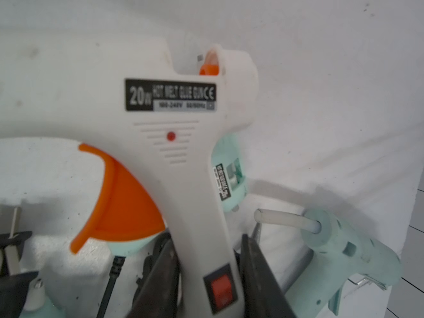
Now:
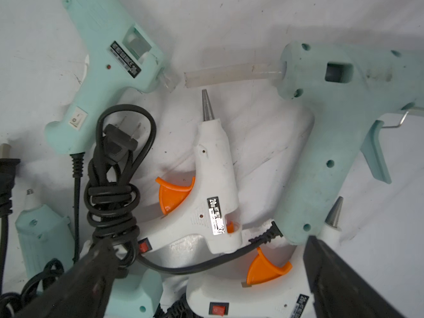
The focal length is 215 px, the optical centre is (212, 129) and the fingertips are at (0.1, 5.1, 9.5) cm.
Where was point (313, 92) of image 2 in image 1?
[331, 255]
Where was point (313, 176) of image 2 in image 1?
[306, 308]
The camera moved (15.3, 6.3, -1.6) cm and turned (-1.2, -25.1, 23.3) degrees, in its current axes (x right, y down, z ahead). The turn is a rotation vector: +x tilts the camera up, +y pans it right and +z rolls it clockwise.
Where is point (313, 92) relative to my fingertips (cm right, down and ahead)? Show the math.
Match in image 1: (331, 255)
Lens distortion: small
Corrected for the turn = (331, 255) rotated by (1.2, 25.1, -23.3) degrees = (581, 204)
Shift in x = 581 - 313 = 268 px
Pixels from centre = 581 - 212 = 369 px
Depth = (focal length * move right - pixels from centre * move ahead) / shift = (215 * 15.3 - 369 * (-1.6)) / 268 = (3289.5 - (-590.4)) / 268 = 3879.9 / 268 = 14.5 cm
Right of the camera: about 6.8 cm
Down from the camera: about -2.3 cm
Offset = (right, down, depth) - fingertips = (6.8, -2.3, 14.5) - (0.1, 5.1, 9.5) = (6.7, -7.4, 5.0) cm
Between the fingers? no
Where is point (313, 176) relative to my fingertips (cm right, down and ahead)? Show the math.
Match in image 1: (306, 308)
Lens distortion: small
Corrected for the turn = (306, 308) rotated by (1.2, 25.1, -23.3) degrees = (563, 288)
Shift in x = 563 - 313 = 250 px
Pixels from centre = 563 - 212 = 351 px
Depth = (focal length * move right - pixels from centre * move ahead) / shift = (215 * 15.3 - 351 * (-1.6)) / 250 = (3289.5 - (-561.6)) / 250 = 3851.1 / 250 = 15.4 cm
Right of the camera: about 7.2 cm
Down from the camera: about 3.2 cm
Offset = (right, down, depth) - fingertips = (7.2, 3.2, 15.4) - (0.1, 5.1, 9.5) = (7.1, -1.9, 5.9) cm
Between the fingers? no
